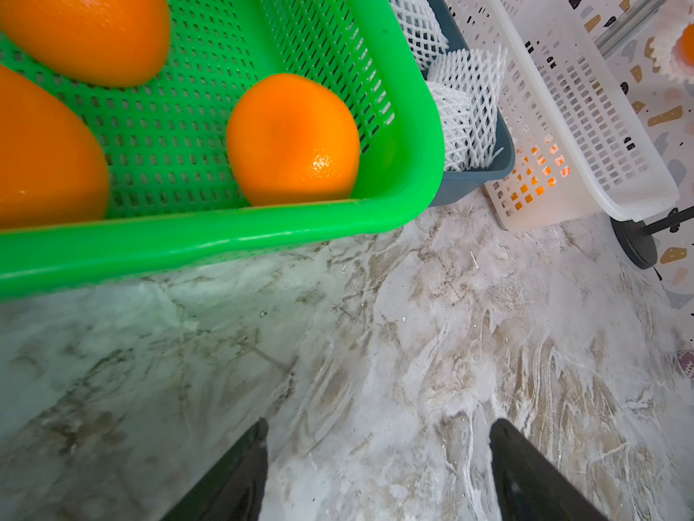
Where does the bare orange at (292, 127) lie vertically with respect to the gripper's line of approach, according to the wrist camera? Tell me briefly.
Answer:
About 3.2 inches up.
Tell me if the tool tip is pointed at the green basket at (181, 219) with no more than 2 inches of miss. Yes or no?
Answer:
no
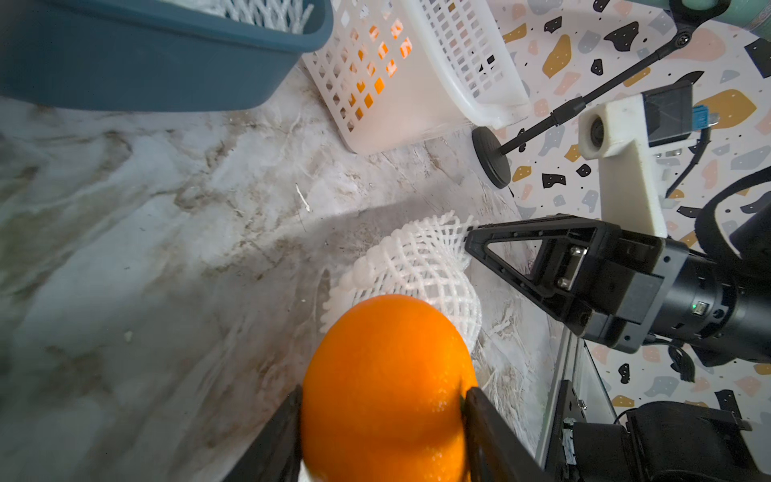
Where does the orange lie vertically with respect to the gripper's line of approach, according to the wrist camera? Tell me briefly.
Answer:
About 0.8 inches up.
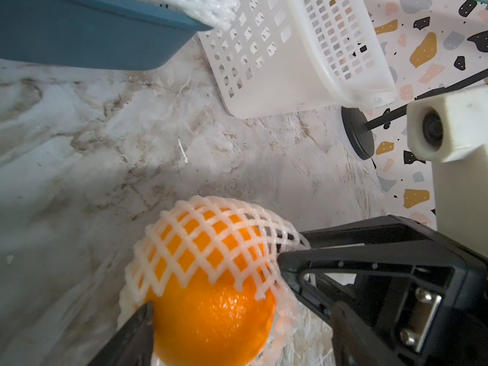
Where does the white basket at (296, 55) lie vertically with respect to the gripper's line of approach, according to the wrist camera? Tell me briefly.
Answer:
About 3.2 inches up.
